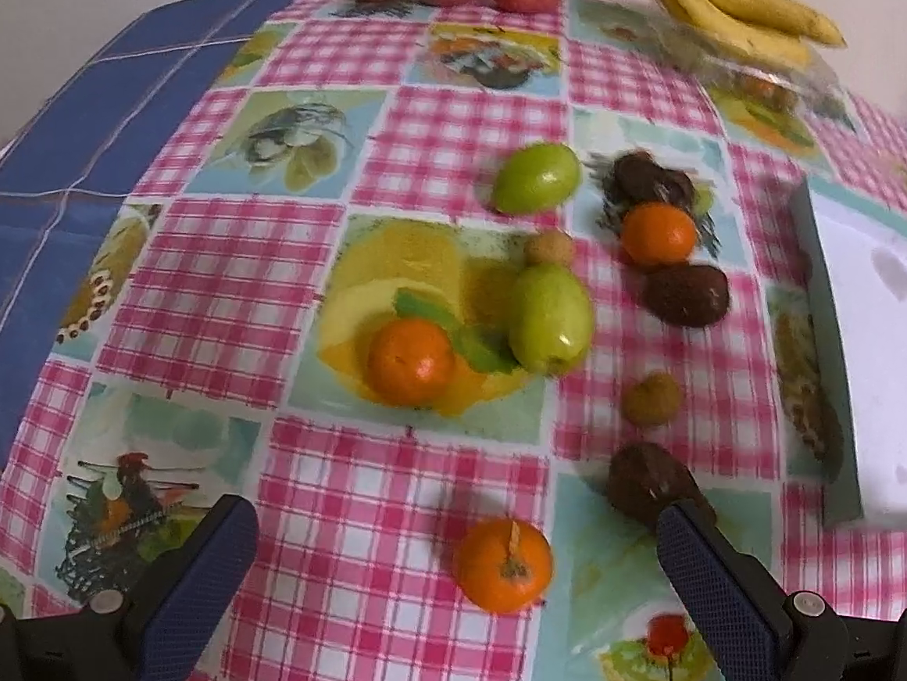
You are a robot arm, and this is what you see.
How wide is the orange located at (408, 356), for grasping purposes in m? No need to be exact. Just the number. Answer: 0.03
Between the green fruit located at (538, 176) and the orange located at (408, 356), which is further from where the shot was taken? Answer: green fruit
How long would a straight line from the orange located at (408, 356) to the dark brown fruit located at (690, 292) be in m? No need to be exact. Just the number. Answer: 0.14
